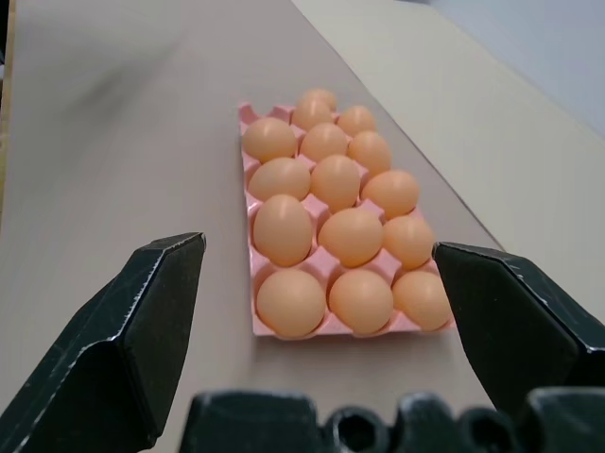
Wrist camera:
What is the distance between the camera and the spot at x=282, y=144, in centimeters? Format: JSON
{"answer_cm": 29.9}
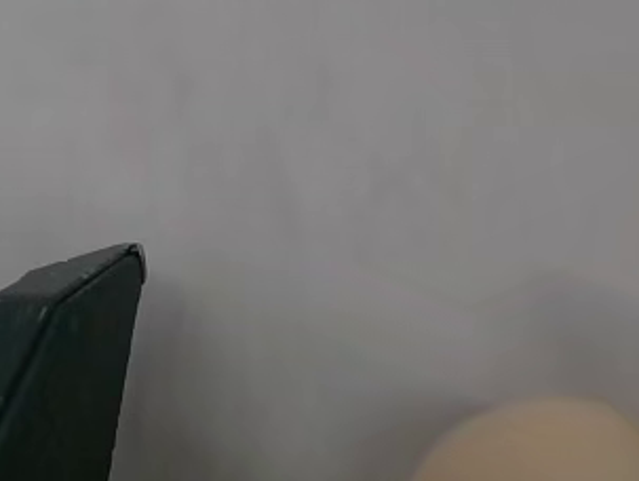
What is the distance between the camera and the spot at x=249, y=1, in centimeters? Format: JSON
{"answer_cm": 14.8}
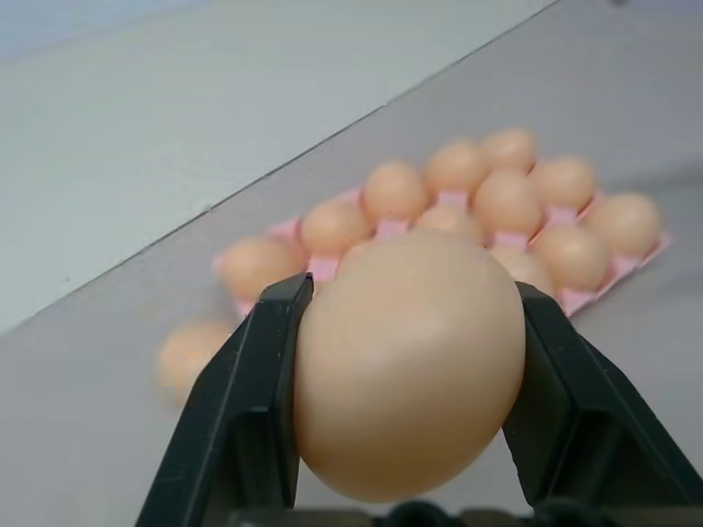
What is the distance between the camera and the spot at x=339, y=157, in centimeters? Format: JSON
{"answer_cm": 34.1}
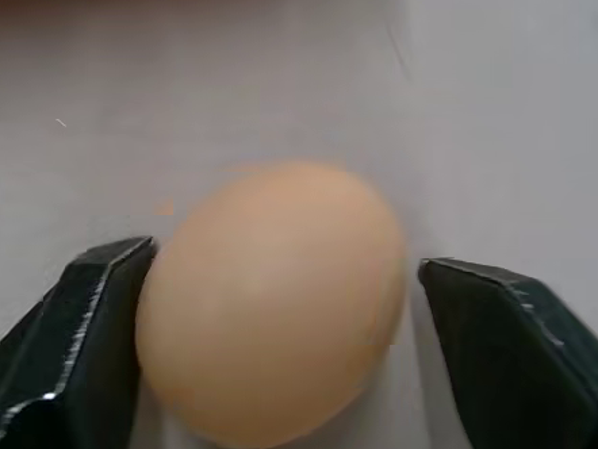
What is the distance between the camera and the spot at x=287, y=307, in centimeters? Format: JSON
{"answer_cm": 7.4}
